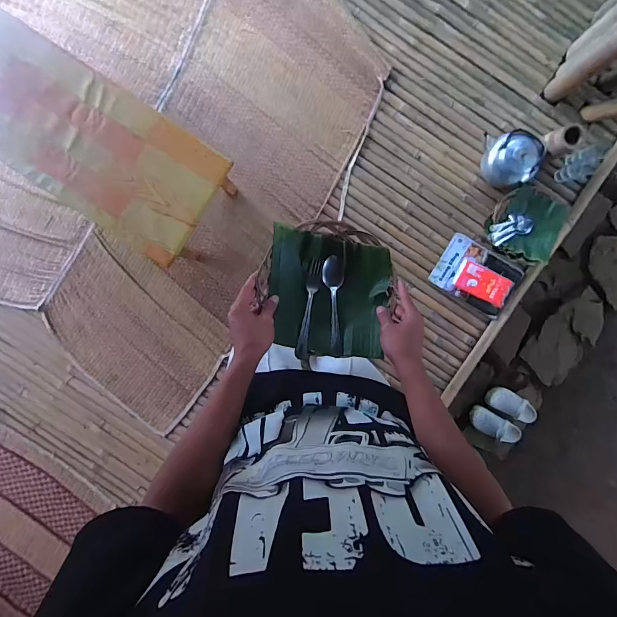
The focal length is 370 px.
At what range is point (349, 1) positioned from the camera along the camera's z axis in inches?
55.80

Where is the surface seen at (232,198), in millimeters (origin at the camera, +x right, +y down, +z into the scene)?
(-297, -427, 1446)

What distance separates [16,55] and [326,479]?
155.0 cm

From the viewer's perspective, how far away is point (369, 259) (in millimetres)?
674

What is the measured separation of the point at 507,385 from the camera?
5.933 feet

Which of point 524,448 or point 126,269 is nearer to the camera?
point 126,269

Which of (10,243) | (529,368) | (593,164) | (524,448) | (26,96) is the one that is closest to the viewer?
(26,96)

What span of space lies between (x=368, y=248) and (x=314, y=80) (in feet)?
3.581

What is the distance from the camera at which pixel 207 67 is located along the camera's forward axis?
1.445 m

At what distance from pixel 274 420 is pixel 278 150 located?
1.259 meters

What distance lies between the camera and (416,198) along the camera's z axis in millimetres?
1478

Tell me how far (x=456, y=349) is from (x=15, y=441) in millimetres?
1893

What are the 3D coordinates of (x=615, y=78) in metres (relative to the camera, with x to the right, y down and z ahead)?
(1.124, -0.843, 1.360)

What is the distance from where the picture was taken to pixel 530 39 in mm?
1419

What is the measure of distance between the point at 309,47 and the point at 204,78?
42.4cm

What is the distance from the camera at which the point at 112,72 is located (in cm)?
143.4

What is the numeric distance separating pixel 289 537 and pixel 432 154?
1513 mm

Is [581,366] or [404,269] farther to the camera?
[581,366]

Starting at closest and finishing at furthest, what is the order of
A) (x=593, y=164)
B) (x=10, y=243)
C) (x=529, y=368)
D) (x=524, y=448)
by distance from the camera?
1. (x=593, y=164)
2. (x=10, y=243)
3. (x=529, y=368)
4. (x=524, y=448)

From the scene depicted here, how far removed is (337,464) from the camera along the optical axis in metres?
0.343

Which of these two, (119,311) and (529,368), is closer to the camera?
(119,311)

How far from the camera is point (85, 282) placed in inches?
60.01

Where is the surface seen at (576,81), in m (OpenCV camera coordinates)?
(0.966, -0.819, 1.341)
